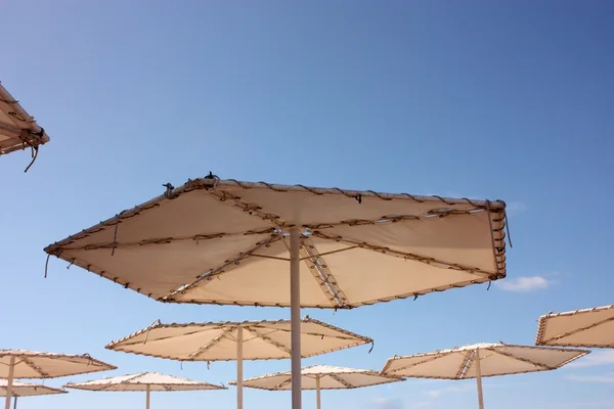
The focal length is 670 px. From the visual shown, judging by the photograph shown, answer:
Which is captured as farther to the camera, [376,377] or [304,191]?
[376,377]

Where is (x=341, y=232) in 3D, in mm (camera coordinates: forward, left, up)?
(7348, -378, -310)

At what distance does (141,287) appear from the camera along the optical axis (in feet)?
28.0

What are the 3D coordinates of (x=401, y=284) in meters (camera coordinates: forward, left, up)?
(8.75, -1.24, -1.05)

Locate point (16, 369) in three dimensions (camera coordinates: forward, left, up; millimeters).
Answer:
(15109, 6574, -3745)

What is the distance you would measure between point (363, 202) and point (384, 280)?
298cm

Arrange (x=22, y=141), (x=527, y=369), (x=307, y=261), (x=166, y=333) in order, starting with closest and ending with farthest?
(x=22, y=141) → (x=307, y=261) → (x=166, y=333) → (x=527, y=369)

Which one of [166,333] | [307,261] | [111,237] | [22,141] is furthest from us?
[166,333]

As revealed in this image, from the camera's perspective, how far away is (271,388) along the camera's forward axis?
19375 mm

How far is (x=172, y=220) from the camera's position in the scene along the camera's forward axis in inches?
250

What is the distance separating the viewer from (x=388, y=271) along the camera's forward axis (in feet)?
27.8

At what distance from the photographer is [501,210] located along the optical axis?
601 cm

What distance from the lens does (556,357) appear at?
14633 mm

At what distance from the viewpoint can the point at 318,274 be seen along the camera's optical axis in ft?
28.7

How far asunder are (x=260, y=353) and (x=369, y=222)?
8.11 metres

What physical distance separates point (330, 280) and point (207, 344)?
201 inches

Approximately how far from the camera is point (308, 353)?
13648mm

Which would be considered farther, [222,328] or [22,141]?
[222,328]

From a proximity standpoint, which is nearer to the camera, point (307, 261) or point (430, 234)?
point (430, 234)

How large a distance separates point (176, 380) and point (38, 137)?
43.8 feet

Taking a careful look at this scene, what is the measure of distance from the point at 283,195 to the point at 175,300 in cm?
395

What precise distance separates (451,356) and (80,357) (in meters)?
8.00

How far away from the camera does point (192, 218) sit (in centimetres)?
638
